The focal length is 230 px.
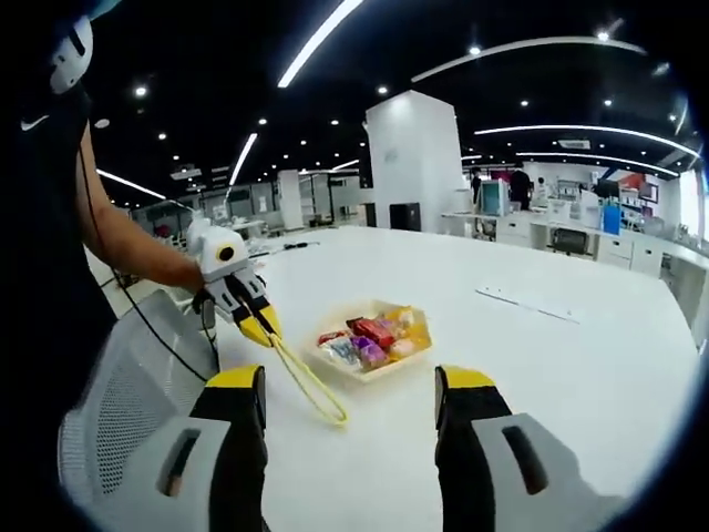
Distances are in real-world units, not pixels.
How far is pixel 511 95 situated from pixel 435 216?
102.39 inches

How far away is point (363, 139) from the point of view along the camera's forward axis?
4.981m

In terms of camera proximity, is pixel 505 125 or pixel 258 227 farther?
pixel 258 227

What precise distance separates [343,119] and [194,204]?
489.3cm

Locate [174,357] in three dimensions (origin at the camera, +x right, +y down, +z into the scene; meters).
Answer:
(-0.270, 0.138, 0.262)

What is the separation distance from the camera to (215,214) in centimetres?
577.2

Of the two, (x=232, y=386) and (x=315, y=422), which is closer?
(x=232, y=386)

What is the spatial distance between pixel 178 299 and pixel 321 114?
12.747ft

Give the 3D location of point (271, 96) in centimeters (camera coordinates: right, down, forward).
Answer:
(-118.1, -253.7, 267.0)

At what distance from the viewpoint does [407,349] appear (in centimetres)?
31.6

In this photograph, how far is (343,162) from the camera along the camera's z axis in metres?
5.822

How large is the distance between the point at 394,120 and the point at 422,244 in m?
2.718

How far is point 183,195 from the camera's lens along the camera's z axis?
5.393m

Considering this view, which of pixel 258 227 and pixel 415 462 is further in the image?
pixel 258 227

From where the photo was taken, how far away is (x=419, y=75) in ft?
7.531

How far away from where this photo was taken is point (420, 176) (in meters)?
2.842

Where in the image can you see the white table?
[576, 366]

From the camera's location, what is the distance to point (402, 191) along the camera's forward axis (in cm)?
314.8
